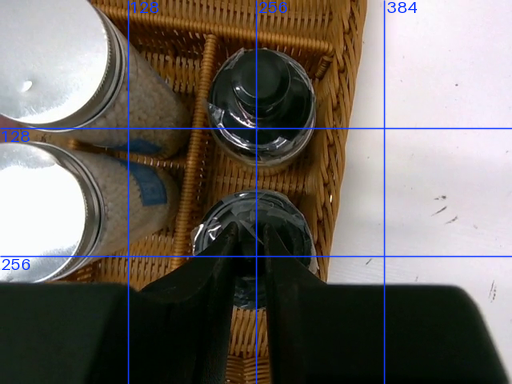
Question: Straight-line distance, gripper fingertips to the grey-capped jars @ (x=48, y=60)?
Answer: Distance is 108 mm.

